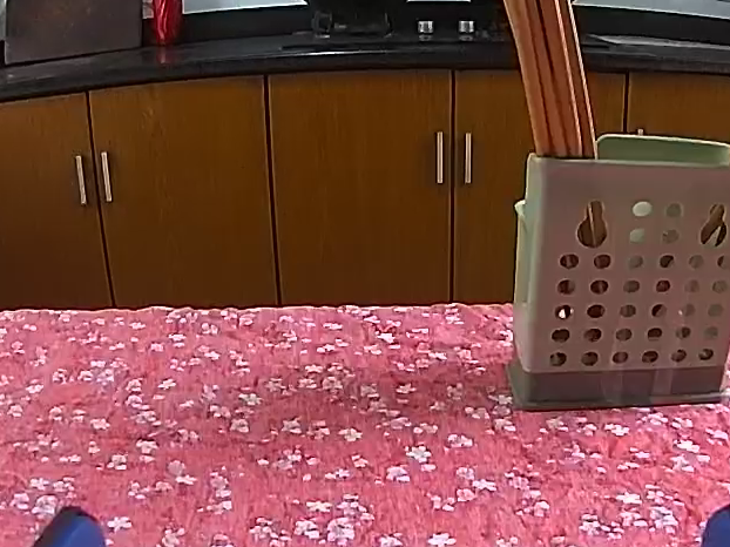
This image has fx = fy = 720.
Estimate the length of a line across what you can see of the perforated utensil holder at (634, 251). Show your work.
True size ~ 15.4 cm
Edges: (633, 405), (647, 137)
Size in pixels = sqrt((647 - 633)**2 + (405 - 137)**2) = 268 px
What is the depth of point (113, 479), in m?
0.33
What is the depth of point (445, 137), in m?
1.47
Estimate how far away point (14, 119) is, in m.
1.35
